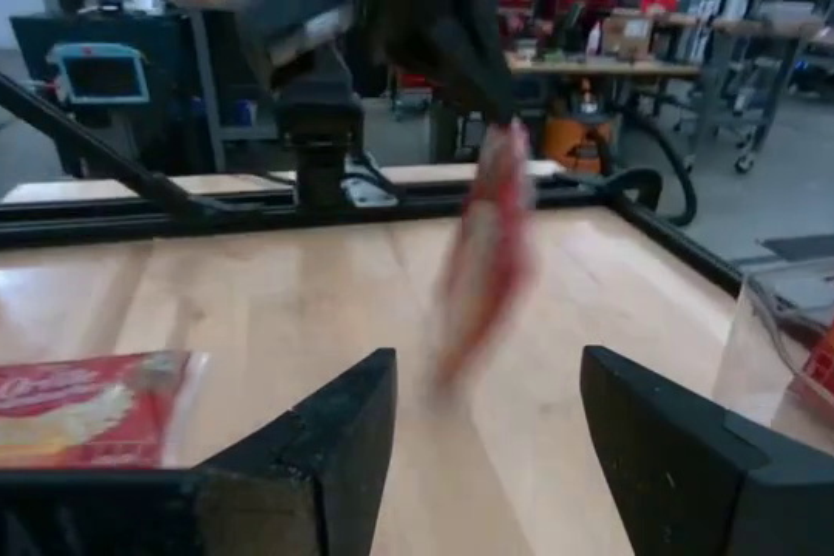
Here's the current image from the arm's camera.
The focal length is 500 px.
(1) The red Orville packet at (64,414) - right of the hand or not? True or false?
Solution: false
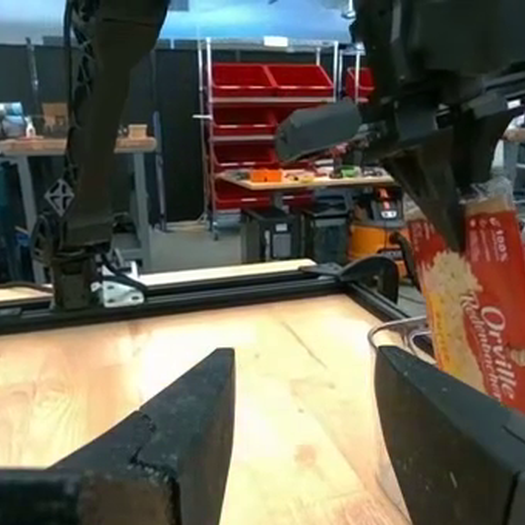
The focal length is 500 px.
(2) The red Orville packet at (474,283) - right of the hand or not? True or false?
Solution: true
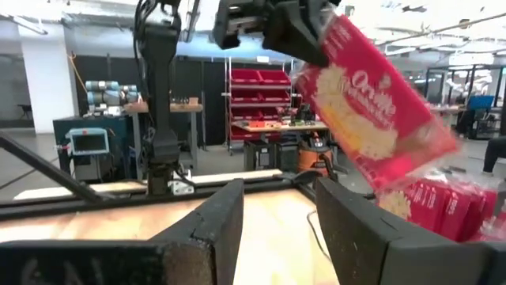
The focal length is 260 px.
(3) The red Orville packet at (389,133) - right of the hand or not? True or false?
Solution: true
